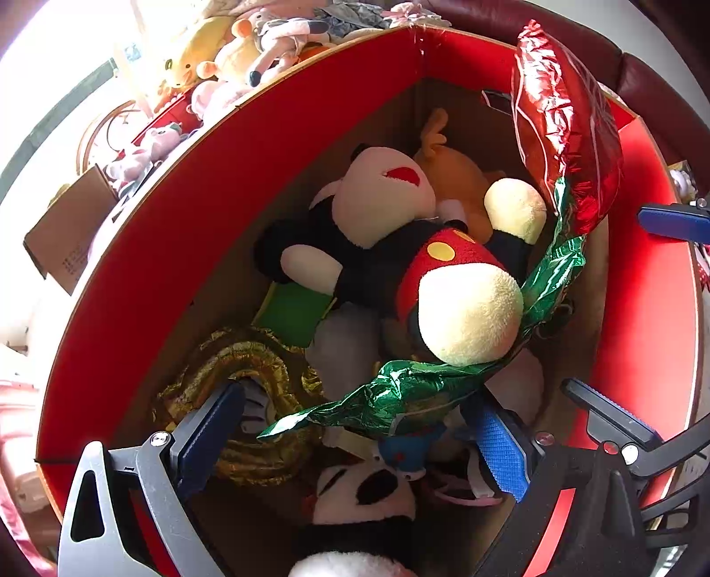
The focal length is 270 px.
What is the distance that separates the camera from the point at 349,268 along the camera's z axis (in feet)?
0.483

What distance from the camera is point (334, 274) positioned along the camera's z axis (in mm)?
143

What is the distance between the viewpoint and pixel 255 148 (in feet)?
0.451

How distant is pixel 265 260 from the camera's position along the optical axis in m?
0.177

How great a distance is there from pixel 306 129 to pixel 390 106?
0.363 ft

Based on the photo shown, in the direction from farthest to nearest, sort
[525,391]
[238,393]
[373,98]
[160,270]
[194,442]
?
[373,98] > [525,391] > [160,270] > [238,393] > [194,442]

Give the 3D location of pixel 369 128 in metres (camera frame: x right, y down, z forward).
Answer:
(0.014, -0.154, 0.208)

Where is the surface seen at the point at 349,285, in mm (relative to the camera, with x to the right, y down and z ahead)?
(-2, -9, 144)

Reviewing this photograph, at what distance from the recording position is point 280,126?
143 millimetres

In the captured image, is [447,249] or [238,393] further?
[447,249]

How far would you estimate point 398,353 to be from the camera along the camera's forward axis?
18.1 cm

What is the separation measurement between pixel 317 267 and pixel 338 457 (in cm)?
14.3

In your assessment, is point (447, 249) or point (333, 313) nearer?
point (447, 249)

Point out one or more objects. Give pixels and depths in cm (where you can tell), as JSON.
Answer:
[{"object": "Mickey Mouse plush", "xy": [399, 239], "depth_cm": 14.6}, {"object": "stem", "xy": [412, 391], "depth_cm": 7.5}, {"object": "bloom", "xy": [567, 132]}, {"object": "gold foil balloon", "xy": [249, 381]}, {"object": "orange plush", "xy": [452, 168], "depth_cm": 22.8}]

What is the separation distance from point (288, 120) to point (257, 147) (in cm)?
3.0

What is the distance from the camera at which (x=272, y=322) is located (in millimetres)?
203

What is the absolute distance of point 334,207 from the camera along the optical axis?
0.155m

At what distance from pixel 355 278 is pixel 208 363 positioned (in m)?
0.110
